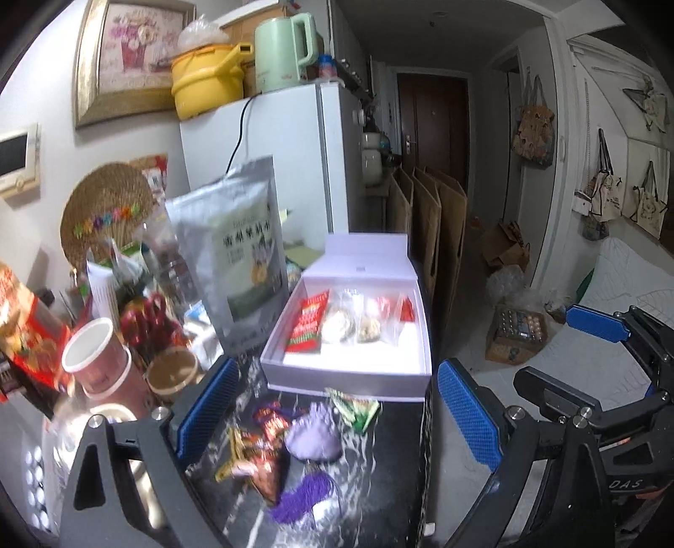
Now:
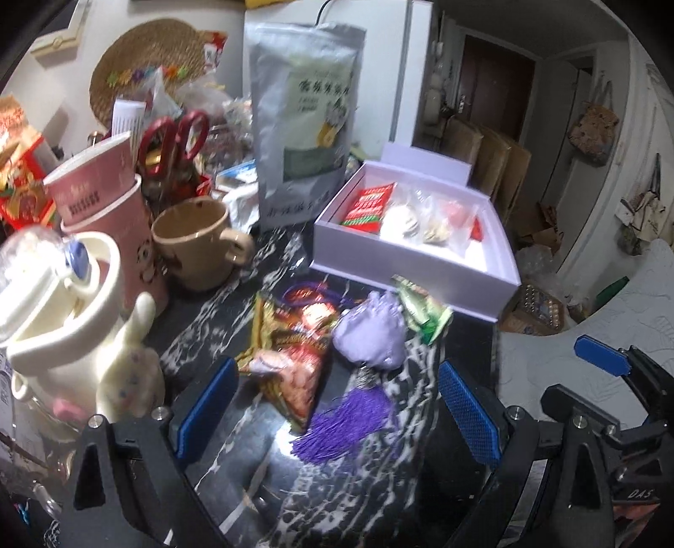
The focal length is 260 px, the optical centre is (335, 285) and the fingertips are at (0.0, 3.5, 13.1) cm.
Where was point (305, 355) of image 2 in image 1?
[264, 461]
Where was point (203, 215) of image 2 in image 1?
[181, 363]
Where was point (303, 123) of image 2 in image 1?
[236, 271]
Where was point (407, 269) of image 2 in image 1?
[337, 382]
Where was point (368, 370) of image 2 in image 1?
[312, 463]
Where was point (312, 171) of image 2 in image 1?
[255, 304]
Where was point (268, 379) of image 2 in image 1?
[246, 477]
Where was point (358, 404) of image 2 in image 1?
[308, 485]
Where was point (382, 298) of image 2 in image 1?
[318, 409]
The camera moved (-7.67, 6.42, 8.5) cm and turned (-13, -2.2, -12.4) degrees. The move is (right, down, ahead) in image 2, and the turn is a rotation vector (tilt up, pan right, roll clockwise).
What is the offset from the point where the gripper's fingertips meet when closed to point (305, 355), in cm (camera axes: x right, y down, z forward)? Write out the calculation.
Same point in image 1: (264, 461)
Lens distortion: too large to triangulate
Estimated depth ≈ 16.8 cm
Right of the camera ≈ -2.1 cm
Down from the camera ≈ 4.7 cm
Offset = (right, down, depth) − fingertips = (-2.1, 4.7, 16.8) − (0.0, 3.5, 13.1) = (-2.1, 1.2, 3.7) cm
Would the fingertips close on that exact spot? no
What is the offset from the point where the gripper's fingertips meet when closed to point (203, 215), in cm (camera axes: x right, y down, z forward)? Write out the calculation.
Same point in image 1: (181, 363)
Lens distortion: too large to triangulate
Estimated depth ≈ 25.4 cm
Right of the camera ≈ -14.7 cm
Down from the camera ≈ -7.8 cm
Offset = (right, down, depth) − fingertips = (-14.7, -7.8, 25.4) − (0.0, 3.5, 13.1) = (-14.7, -11.3, 12.3) cm
Would the fingertips close on that exact spot? no
